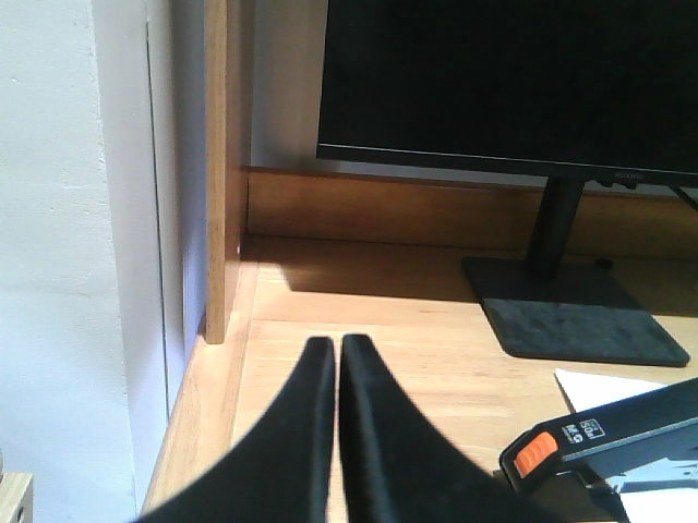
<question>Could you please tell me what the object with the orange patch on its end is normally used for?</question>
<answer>Fastening sheets of paper together</answer>
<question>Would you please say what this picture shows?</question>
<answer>It shows a wooden desk with a black monitor, a stapler and some white paper, with dark gripper fingers in the foreground.</answer>
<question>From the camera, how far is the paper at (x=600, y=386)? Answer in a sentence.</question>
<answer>The depth is 44.9 cm.</answer>
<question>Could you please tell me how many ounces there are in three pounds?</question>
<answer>48 ounces</answer>
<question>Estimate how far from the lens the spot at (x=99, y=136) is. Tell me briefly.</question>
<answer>37.3 cm or so.</answer>
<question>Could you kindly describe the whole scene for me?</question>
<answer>A black monitor on a stand sits on a light wooden desk with a raised wooden panel on the left and a white wall beside it. A dark stapler with an orange patch rests by white paper on the right. Two blurry dark gripper fingers point into the view from the bottom.</answer>
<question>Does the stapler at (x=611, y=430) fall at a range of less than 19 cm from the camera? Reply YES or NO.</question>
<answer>NO</answer>
